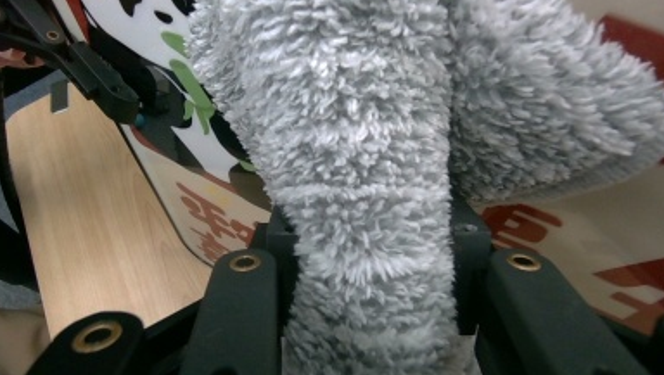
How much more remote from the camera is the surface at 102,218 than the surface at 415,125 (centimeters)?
~31.4 cm
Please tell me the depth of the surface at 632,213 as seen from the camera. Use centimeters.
~10.2 cm
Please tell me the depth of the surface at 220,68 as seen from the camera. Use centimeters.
~8.1 cm
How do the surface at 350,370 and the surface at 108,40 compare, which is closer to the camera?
the surface at 350,370
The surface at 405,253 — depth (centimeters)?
~7.1 cm
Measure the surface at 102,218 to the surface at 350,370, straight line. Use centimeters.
~39.2 cm
